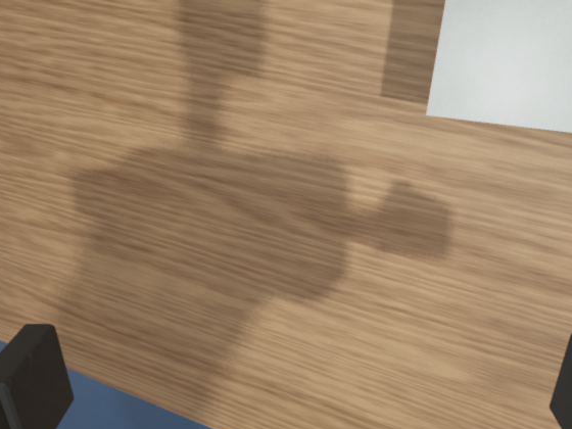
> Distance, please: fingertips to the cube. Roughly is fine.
~110 mm.
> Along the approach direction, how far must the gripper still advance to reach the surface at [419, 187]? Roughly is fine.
~135 mm.
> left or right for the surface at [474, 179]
Right.
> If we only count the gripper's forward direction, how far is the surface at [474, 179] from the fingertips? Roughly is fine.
~128 mm.
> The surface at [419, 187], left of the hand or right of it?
Right.
